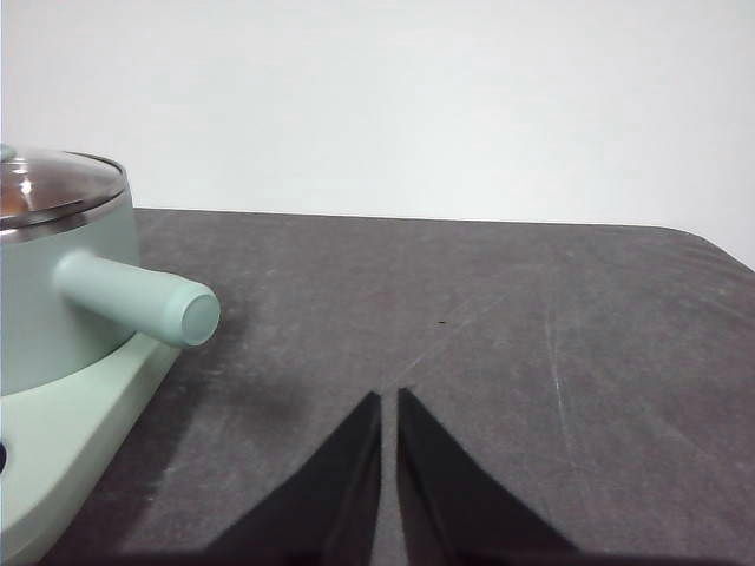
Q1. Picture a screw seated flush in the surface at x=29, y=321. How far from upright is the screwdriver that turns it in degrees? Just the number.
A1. 89

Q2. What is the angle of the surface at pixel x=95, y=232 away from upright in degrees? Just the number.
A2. 6

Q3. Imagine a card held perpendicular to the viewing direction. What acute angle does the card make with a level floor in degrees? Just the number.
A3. 65

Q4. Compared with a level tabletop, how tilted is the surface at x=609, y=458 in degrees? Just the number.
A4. 0

